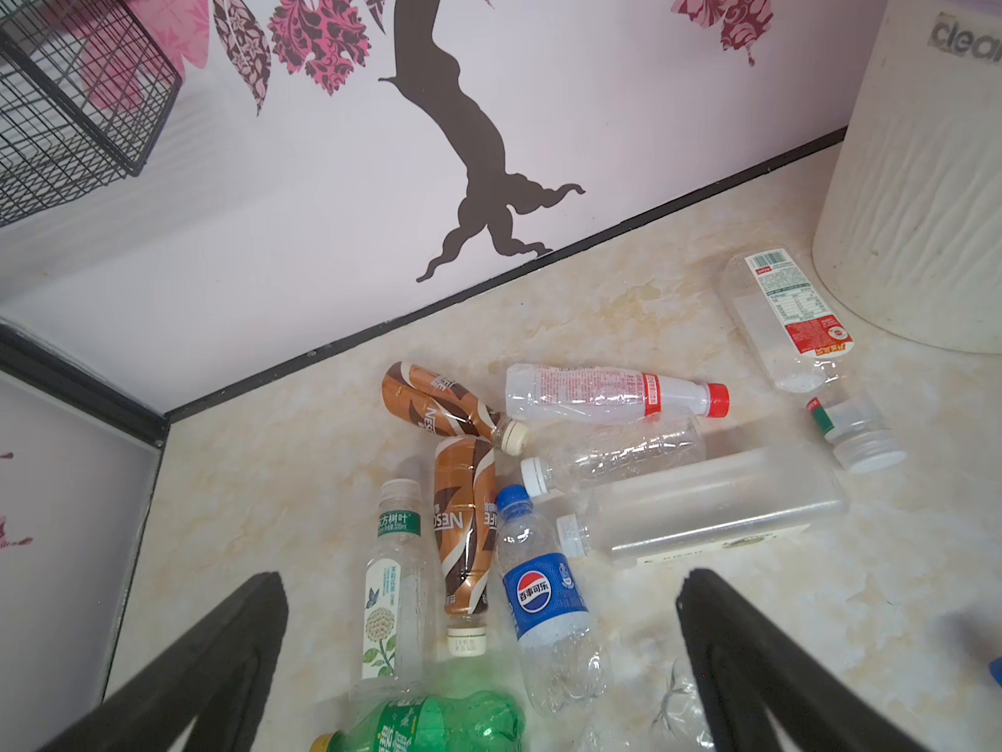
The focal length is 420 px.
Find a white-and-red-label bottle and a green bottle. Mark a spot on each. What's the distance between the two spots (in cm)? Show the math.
White-and-red-label bottle: pixel (794, 318), depth ~ 37.0 cm
Green bottle: pixel (435, 722), depth ~ 29.7 cm
Gap across the image ~ 41.2 cm
Depth gap = 37.0 - 29.7 = 7.3 cm
Total distance = sqrt(gap across the image**2 + depth gap**2) = sqrt(41.2**2 + 7.3**2) = 41.8 cm
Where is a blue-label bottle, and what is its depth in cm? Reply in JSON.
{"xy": [547, 599], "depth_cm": 31.1}
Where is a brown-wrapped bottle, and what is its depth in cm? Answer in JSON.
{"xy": [462, 527], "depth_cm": 36.0}
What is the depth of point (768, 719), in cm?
7.7
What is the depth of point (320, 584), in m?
0.425
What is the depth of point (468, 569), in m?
0.353
